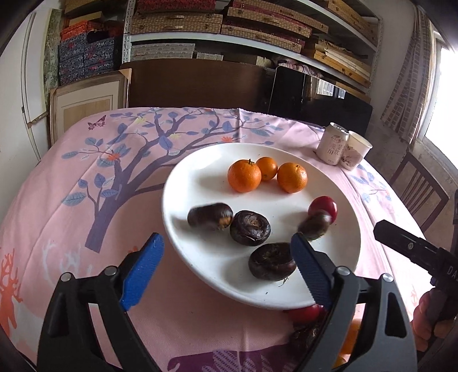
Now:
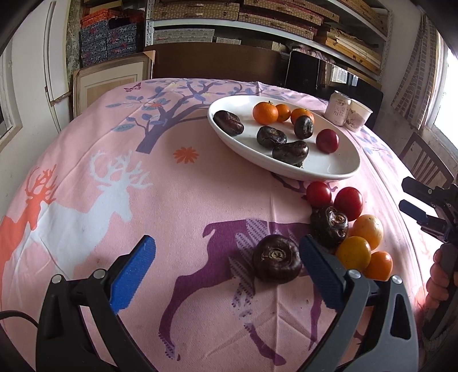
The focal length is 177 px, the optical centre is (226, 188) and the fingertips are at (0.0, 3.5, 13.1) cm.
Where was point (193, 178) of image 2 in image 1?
[150, 305]
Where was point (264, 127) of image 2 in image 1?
[241, 213]
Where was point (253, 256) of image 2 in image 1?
out of view
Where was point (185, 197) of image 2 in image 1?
[143, 326]
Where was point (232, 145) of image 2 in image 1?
[190, 270]
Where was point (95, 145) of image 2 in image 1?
[45, 228]
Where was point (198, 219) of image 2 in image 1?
[160, 352]
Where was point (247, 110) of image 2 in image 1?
[221, 167]
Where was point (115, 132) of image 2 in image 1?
[65, 207]
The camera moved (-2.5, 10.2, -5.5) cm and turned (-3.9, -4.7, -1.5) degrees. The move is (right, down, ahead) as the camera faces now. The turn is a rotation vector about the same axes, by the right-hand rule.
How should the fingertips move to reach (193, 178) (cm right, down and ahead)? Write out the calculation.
Match in image 1: (150, 305)
Lens distortion: too large to triangulate
Depth by eye ≈ 19.2 cm
Right of the camera = (x - centre x) × depth / focal length = (193 - 226) × 19.2 / 177 = -3.6 cm
Down from the camera = (y - centre y) × depth / focal length = (178 - 188) × 19.2 / 177 = -1.1 cm
Offset = (right, down, depth) - fingertips = (-3.6, -1.1, 19.2) - (0.0, 3.5, 13.1) = (-3.6, -4.6, 6.1) cm
Between the fingers? no
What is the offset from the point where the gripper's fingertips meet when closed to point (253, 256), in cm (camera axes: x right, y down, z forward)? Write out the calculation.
Match in image 1: out of view, so can't triangulate
Depth by eye ≈ 12.8 cm
Right of the camera ≈ 2.1 cm
Down from the camera ≈ 5.3 cm
Offset = (right, down, depth) - fingertips = (2.1, 5.3, 12.8) - (0.0, 3.5, 13.1) = (2.1, 1.8, -0.3) cm
Between the fingers? maybe
